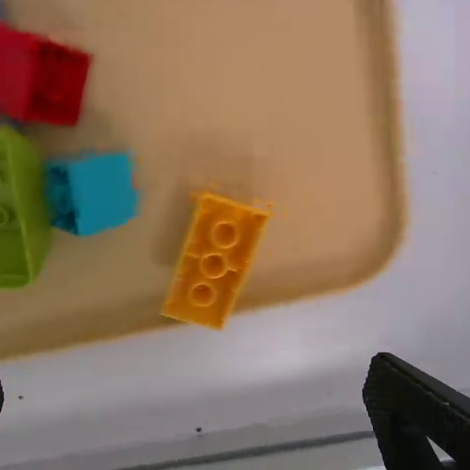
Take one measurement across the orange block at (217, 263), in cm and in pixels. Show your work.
True span ≈ 3.2 cm
Edge pixels: (180, 252), (247, 272)
Apparent span = √((247 − 180)² + (272 − 252)²) = 70 px
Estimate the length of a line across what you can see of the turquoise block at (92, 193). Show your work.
True span ≈ 4.0 cm
Edge pixels: (46, 200), (135, 188)
Apparent span = √((135 − 46)² + (200 − 188)²) = 90 px
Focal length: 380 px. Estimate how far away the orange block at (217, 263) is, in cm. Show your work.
Distance from the camera = focal length × true span ÷ apparent span = 380 × 3.2 ÷ 70 = 17.4 cm
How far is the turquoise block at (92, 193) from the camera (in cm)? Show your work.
Distance from the camera = focal length × true span ÷ apparent span = 380 × 4.0 ÷ 90 = 16.9 cm
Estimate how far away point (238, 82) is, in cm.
16.8
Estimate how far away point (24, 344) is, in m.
0.224
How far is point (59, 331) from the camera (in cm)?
22.0
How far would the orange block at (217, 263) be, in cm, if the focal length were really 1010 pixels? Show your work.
Distance from the camera = focal length × true span ÷ apparent span = 1010 × 3.2 ÷ 70 = 46.2 cm
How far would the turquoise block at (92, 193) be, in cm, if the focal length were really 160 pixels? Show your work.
Distance from the camera = focal length × true span ÷ apparent span = 160 × 4.0 ÷ 90 = 7.1 cm
